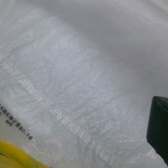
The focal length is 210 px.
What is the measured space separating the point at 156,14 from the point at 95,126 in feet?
0.386

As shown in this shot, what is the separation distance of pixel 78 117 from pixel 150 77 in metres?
0.067

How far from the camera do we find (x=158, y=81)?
180 millimetres

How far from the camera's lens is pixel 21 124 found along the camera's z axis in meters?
0.157

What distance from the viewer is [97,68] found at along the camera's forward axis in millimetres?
180

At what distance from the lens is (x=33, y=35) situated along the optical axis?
7.44 inches

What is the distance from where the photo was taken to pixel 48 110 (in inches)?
6.40

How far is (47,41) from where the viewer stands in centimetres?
18.7

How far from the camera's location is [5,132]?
0.502 feet

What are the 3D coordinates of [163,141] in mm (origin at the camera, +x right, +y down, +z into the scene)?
(33, 24, 93)

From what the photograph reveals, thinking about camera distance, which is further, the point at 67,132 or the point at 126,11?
the point at 126,11

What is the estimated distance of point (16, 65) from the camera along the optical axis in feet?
0.577

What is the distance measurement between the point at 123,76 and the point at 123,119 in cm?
3.6

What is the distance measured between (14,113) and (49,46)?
6.7 centimetres

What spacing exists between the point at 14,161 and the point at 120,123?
0.273 feet

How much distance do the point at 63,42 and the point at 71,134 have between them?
0.082 meters

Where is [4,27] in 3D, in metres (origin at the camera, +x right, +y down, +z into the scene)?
(-0.075, -0.054, 0.190)

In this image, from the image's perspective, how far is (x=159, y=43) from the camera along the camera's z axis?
0.635 ft

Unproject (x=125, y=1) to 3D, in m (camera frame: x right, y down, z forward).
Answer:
(0.037, -0.077, 0.209)

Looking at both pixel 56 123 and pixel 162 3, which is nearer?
pixel 56 123
